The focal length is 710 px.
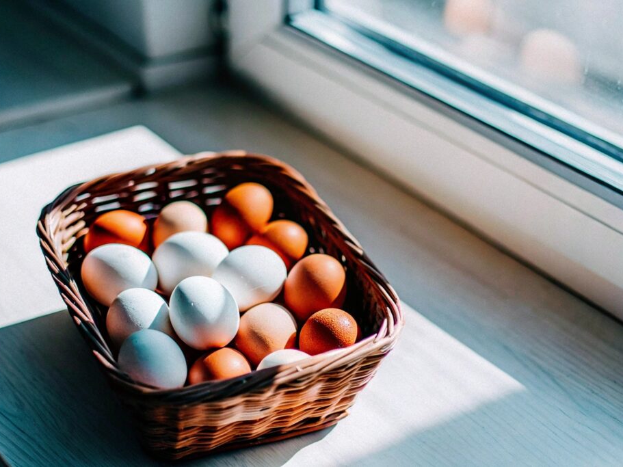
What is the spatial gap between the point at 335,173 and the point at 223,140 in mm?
187

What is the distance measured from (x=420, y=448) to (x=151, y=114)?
28.4 inches

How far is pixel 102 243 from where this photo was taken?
2.53 feet

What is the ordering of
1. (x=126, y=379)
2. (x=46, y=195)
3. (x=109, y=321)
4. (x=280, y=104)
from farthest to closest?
(x=280, y=104)
(x=46, y=195)
(x=109, y=321)
(x=126, y=379)

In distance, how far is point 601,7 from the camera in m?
0.80

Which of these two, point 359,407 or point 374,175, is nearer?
point 359,407

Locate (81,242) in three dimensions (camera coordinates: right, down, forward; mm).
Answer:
(-259, 10, 797)

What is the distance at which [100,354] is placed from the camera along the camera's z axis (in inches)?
23.4

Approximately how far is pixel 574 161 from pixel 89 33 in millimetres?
893

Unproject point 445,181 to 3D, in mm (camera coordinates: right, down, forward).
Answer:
(183, -71, 972)

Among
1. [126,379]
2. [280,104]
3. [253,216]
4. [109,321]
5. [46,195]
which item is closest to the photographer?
[126,379]

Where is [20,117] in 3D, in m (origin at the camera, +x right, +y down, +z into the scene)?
(-0.45, -0.18, 1.10)

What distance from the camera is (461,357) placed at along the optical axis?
0.78 m

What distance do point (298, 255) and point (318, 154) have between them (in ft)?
1.15

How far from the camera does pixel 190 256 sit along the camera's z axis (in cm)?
74

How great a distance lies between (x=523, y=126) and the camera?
88 centimetres

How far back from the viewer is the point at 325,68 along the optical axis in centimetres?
108

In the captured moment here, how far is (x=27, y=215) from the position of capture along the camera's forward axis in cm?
93

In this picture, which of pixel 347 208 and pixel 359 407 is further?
pixel 347 208

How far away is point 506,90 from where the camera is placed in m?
0.92

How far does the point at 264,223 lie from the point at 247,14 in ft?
1.64

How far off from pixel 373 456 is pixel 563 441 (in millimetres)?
191

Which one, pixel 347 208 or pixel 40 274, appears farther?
pixel 347 208
